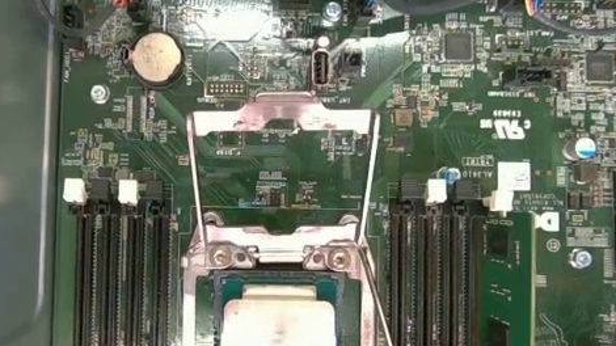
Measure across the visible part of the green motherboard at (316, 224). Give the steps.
Real size ≈ 22.4 cm
Edges: (58, 222), (615, 227)
Size in pixels = √((615 - 58)² + (227 - 222)²) = 557 px
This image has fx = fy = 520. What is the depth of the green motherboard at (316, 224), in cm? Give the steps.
Distance from the camera = focal length · real size / size in pixels = 520 · 22.4 / 557 = 20.9 cm
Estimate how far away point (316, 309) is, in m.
0.199
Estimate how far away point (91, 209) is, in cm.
19.9
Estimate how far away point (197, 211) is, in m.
0.203
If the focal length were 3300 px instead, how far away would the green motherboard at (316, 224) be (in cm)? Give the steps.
Distance from the camera = focal length · real size / size in pixels = 3300 · 22.4 / 557 = 132.7 cm
